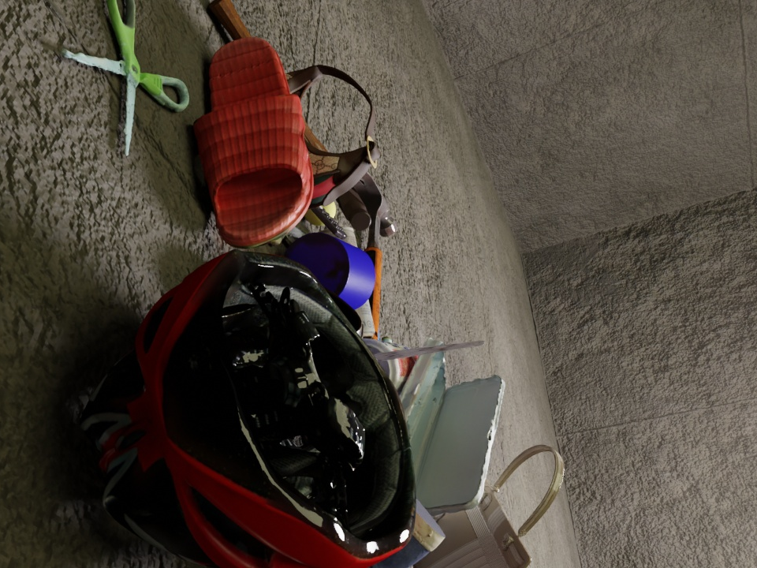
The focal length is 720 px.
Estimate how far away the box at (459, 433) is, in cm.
82.0
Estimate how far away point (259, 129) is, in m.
0.65
